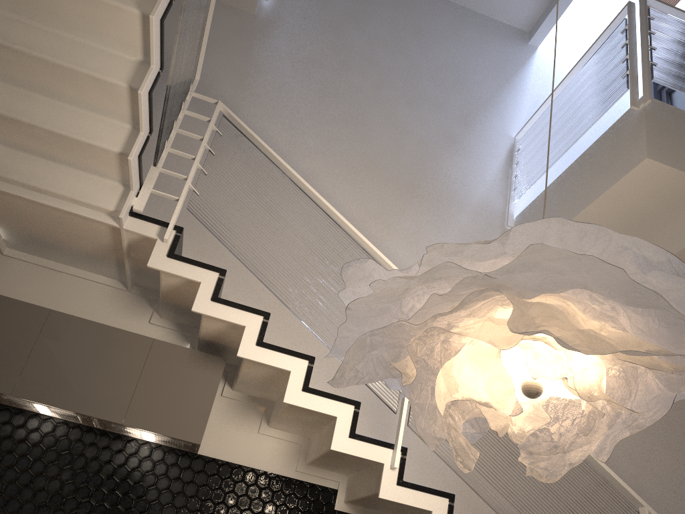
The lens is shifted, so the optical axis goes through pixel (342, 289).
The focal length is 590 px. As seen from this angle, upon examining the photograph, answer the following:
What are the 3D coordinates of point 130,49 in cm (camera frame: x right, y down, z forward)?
(-100, -113, 280)

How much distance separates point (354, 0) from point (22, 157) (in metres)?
3.76

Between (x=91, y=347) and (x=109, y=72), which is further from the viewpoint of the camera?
(x=91, y=347)

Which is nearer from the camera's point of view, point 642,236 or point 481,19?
point 642,236

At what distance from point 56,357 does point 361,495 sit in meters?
1.91

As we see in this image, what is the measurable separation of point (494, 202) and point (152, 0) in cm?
335

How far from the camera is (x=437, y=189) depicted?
198 inches

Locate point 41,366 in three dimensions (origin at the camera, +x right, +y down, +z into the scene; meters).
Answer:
(-1.67, 0.43, 3.30)

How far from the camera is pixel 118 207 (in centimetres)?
315

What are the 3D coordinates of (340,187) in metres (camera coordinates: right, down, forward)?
(-0.02, -0.82, 4.77)

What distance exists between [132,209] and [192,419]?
123cm

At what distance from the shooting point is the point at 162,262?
3161 millimetres

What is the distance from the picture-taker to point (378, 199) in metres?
4.83

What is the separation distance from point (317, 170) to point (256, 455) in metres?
2.28

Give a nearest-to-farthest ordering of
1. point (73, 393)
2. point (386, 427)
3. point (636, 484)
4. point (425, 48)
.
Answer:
point (73, 393) < point (386, 427) < point (636, 484) < point (425, 48)

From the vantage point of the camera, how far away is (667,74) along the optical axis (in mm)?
3815

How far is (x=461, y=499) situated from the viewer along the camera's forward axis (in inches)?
158

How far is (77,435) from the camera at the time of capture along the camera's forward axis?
3520 mm

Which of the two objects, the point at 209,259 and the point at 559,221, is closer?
the point at 559,221

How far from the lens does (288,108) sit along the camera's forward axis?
16.2 feet

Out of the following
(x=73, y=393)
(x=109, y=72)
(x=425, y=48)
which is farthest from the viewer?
(x=425, y=48)

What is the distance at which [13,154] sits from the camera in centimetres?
311

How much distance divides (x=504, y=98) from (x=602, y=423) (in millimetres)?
4775
